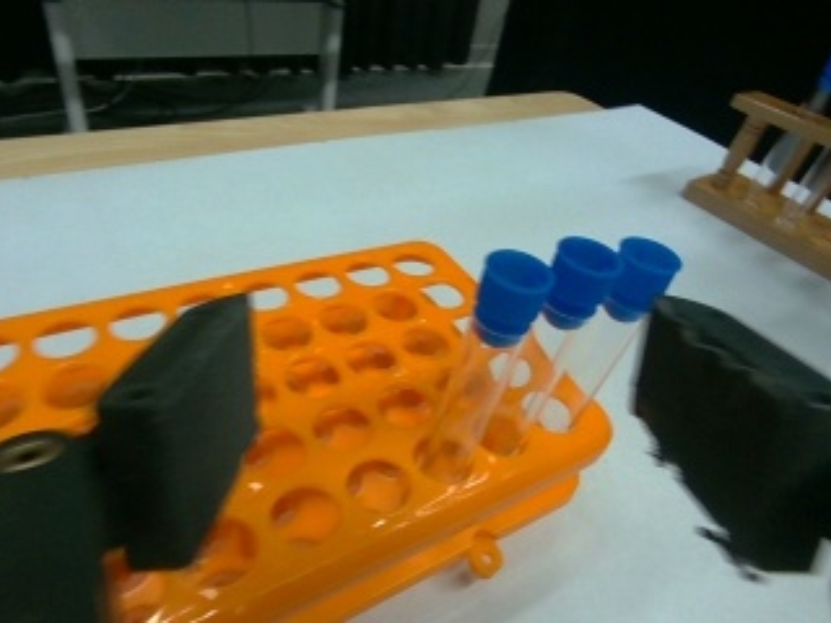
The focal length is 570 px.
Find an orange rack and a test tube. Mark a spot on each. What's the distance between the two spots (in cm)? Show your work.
Orange rack: at (338, 525), depth ≈ 14.9 cm
Test tube: at (515, 284), depth ≈ 13.0 cm
Difference in the image plane ≈ 7.6 cm
Depth difference = 14.9 − 13.0 = 1.9 cm
Total distance = √(difference in the image plane² + depth difference²) = √(7.6² + 1.9²) = 7.8 cm
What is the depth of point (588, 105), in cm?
67.1
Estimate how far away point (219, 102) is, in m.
1.92
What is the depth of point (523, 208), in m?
0.40
